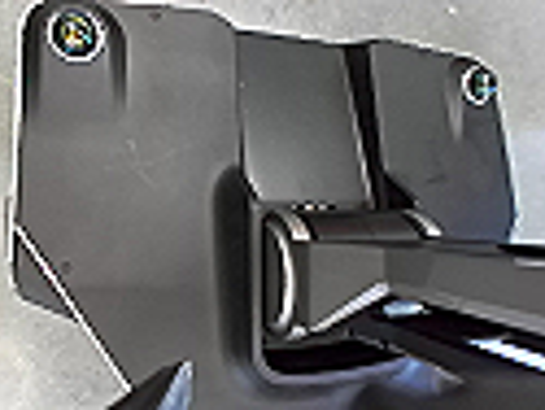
- Which is farther out, the spot at (x=303, y=23) or the spot at (x=241, y=272)?
A. the spot at (x=303, y=23)
B. the spot at (x=241, y=272)
- A
- So how far away from us is the spot at (x=250, y=272) in this picture?
A. 0.22 m
B. 1.20 m
C. 0.68 m
D. 0.39 m
- D
- Is the spot at (x=194, y=28) farther from the camera than the spot at (x=172, y=311)?
A. No
B. Yes
- B
- Q: distance between the spot at (x=525, y=67) and the spot at (x=172, y=311)?
A. 1.15 m
B. 2.51 m
- A
- Which is closer to the camera if you compare the spot at (x=525, y=67) and the spot at (x=442, y=181)?
A. the spot at (x=442, y=181)
B. the spot at (x=525, y=67)
- A
- Could you work out the distance between the spot at (x=241, y=272) and the spot at (x=250, y=272)? No need to be exact.
- 0.02 m
- Q: distance between the spot at (x=442, y=181) and the spot at (x=303, y=23)?
A. 0.47 m
B. 0.29 m
- A
